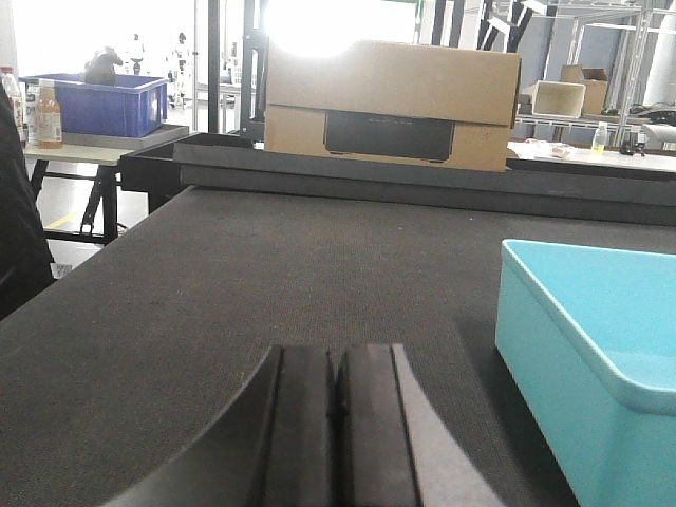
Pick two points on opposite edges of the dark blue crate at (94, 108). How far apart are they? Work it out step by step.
True span ≈ 13.6 cm
Edges: (94, 135), (95, 85)
Span in the image = √((95 − 94)² + (135 − 85)²) = 50 px
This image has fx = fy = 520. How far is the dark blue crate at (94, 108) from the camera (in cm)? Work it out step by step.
Depth = focal length × true span / span in the image = 520 × 13.6 / 50 = 141.4 cm
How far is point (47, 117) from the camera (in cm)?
137.2
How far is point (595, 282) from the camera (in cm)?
47.2
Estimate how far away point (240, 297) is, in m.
0.55
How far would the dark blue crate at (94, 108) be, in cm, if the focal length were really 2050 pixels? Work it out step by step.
Depth = focal length × true span / span in the image = 2050 × 13.6 / 50 = 557.6 cm
